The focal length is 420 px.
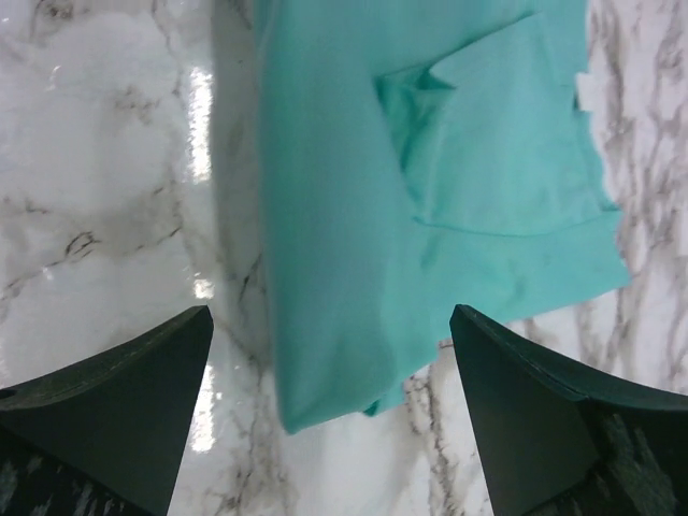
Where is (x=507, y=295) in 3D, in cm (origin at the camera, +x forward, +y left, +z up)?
(27.0, -10.3, -2.2)

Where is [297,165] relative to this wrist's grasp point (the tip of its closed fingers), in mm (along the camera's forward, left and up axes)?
(22, 14, 58)

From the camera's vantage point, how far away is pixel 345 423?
22.8 cm

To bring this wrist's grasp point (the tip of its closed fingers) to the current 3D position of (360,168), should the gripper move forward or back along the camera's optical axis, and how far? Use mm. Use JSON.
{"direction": "forward", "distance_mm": 32}

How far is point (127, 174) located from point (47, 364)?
8.2 cm

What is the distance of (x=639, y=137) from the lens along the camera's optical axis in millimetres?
332

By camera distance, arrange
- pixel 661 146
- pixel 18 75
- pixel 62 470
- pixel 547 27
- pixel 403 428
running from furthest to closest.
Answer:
pixel 661 146
pixel 547 27
pixel 403 428
pixel 18 75
pixel 62 470

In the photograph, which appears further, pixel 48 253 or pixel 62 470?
pixel 48 253

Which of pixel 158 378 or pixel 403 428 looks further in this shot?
pixel 403 428

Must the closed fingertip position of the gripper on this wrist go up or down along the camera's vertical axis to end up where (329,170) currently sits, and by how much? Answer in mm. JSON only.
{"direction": "up", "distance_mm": 57}

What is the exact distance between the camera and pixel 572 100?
0.288 metres

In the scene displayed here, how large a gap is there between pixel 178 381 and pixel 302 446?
0.384 feet

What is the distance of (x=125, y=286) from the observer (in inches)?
6.89

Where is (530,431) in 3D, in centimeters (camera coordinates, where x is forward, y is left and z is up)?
(8.7, -3.8, -3.6)

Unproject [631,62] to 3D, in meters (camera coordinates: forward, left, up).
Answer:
(0.322, -0.220, 0.152)

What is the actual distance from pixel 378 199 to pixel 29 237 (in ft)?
0.455

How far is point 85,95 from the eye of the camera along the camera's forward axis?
0.539ft

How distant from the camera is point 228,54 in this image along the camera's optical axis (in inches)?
7.39

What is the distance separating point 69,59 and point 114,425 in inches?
5.76

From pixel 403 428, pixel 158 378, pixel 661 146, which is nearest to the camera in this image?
pixel 158 378

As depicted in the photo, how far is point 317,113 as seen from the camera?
0.578 feet

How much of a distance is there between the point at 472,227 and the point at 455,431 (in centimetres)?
12.8

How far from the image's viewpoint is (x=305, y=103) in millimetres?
175

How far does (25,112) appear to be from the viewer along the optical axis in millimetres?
156

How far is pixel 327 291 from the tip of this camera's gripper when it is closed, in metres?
0.020

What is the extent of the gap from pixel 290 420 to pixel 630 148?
1.089ft
